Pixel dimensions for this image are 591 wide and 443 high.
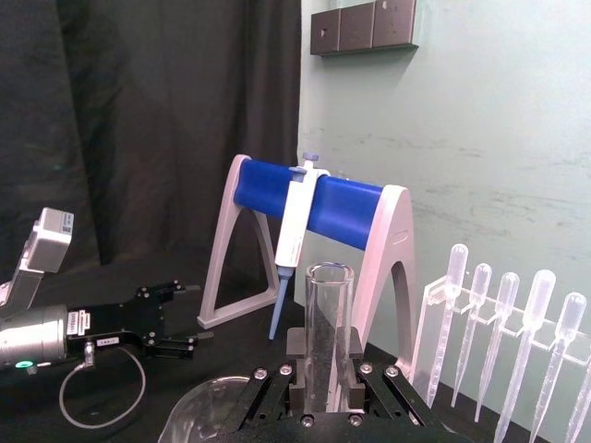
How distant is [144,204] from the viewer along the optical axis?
0.829 m

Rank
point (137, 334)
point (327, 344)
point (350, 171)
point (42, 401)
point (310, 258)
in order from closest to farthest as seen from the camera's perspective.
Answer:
point (327, 344) → point (137, 334) → point (42, 401) → point (350, 171) → point (310, 258)

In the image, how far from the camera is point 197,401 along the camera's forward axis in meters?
0.305

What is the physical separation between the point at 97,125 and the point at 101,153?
0.057m

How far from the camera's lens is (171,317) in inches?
24.83

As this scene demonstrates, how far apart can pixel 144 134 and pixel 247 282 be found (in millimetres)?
390

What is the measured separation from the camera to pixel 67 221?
0.317m

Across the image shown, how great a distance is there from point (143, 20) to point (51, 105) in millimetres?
242

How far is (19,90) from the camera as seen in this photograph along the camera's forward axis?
0.617 meters

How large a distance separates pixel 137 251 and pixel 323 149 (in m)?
0.524

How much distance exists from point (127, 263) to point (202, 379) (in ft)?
1.413

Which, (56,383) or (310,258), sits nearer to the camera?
(56,383)

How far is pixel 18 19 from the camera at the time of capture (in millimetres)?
588

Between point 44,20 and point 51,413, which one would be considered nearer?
point 51,413

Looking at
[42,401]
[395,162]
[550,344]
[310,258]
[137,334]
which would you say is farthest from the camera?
[310,258]

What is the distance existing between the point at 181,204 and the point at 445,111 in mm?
620

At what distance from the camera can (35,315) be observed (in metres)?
0.367

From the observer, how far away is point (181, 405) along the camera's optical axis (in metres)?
0.290

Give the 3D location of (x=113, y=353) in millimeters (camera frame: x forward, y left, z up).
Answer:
(525, 265, -190)

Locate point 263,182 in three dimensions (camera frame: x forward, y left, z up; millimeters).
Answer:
(521, 45, 57)

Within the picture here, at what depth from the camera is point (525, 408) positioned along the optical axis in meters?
0.719

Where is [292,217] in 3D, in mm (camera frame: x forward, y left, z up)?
(427, 3, 6)

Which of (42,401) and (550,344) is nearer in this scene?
(550,344)
